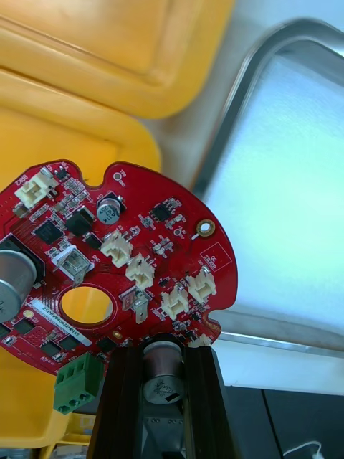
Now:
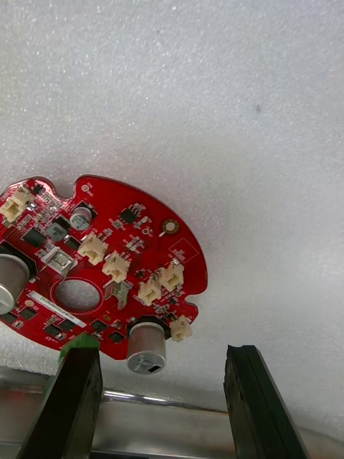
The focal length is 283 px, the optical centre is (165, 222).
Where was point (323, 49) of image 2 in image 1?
out of view
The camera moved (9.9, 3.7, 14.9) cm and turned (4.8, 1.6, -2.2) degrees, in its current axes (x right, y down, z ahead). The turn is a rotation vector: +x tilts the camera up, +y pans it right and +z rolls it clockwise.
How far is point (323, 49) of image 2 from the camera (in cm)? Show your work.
Match in image 1: out of view, so can't triangulate
Depth ≈ 9.9 cm
